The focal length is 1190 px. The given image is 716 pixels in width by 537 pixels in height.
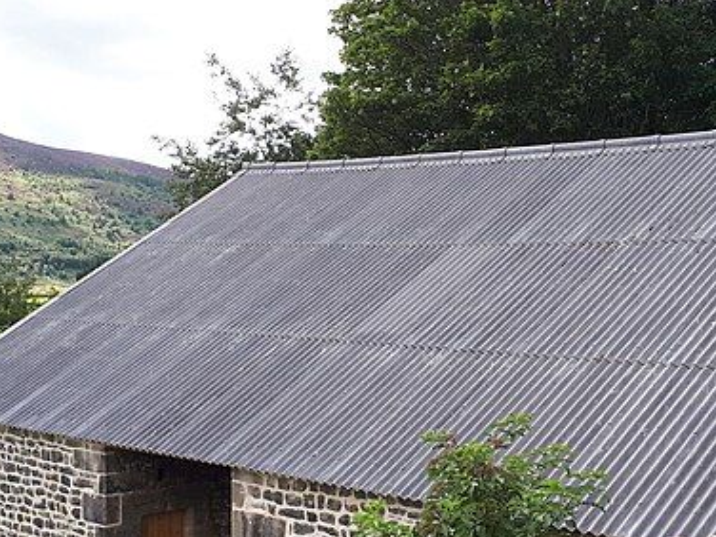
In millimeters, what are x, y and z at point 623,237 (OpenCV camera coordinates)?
(2858, -340, 12738)

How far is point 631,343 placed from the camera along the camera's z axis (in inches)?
423

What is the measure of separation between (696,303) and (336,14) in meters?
19.2

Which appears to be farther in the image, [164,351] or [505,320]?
[164,351]

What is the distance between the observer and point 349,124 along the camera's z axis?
1030 inches

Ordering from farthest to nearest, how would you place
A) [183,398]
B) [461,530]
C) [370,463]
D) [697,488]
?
[183,398] > [370,463] > [697,488] > [461,530]

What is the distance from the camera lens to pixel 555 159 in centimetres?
1540

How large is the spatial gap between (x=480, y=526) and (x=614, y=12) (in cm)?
1762

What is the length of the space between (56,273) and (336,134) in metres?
37.5

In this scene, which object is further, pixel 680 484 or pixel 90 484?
pixel 90 484

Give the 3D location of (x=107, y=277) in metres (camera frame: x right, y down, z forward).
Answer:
(-3.74, 0.15, 18.28)

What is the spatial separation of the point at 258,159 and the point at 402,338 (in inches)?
754

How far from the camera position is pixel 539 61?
23.6m

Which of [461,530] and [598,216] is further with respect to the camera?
[598,216]

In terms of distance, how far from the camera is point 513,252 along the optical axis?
1350cm

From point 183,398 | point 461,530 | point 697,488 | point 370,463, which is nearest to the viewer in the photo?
point 461,530

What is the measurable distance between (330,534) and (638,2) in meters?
15.7

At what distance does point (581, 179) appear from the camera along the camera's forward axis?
1455 centimetres

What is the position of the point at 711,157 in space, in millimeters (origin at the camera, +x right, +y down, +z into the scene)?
(4054, -1279, 13599)

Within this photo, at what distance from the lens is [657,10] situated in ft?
74.5

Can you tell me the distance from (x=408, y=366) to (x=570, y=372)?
6.14 feet

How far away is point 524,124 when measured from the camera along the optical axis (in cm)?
2406

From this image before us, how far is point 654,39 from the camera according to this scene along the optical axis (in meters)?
22.8
